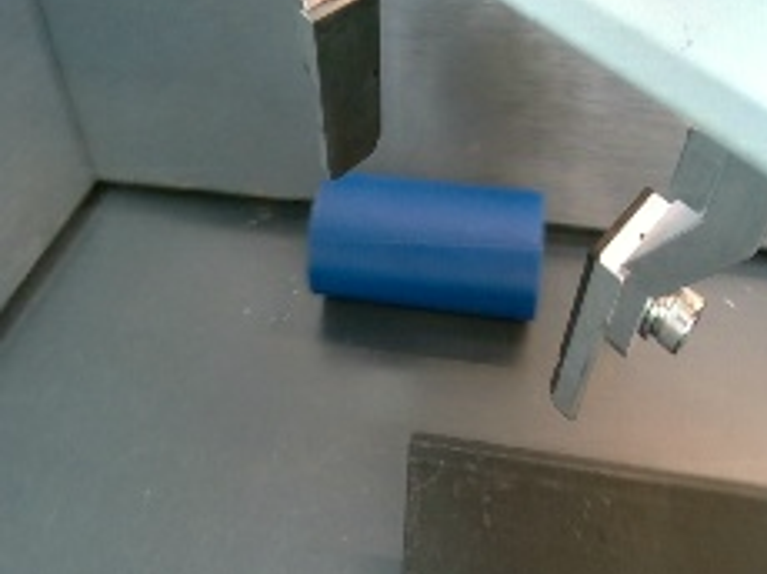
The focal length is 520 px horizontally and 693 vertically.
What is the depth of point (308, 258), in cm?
22.7
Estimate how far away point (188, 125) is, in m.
0.281
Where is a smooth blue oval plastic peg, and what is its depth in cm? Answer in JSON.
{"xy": [408, 241], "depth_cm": 22.0}
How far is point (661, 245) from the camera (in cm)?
10.2
